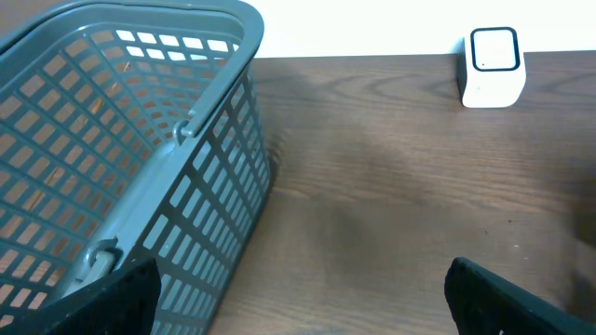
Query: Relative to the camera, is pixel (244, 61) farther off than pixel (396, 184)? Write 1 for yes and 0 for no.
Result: 0
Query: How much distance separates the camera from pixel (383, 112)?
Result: ~56.0 centimetres
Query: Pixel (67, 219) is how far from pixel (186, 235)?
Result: ~29.5 centimetres
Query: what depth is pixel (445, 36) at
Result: ~58.8 centimetres
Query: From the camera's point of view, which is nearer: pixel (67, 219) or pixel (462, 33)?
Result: pixel (67, 219)
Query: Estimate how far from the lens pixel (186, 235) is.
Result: ~27.3 centimetres
